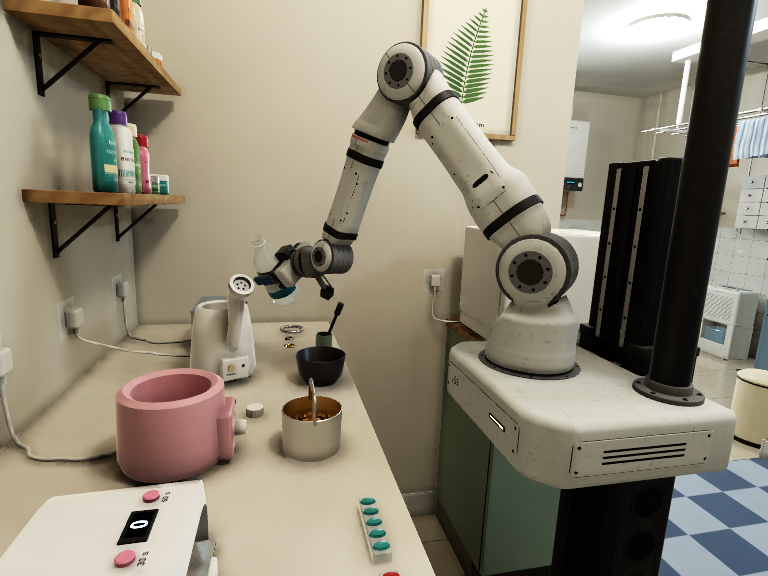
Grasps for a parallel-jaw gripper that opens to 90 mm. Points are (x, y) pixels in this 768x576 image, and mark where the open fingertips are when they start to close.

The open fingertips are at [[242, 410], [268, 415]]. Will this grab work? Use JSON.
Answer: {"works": true}

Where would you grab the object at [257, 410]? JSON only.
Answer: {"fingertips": [[233, 417], [273, 409]]}

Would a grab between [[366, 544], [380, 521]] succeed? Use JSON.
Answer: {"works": false, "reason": "too_narrow"}

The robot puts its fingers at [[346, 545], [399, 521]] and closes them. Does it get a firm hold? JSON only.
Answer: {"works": true}

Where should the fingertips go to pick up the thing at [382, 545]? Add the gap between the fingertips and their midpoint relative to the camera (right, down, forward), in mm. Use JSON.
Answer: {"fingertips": [[355, 533], [390, 528]], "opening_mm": 44, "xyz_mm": [-13, 299, 556]}

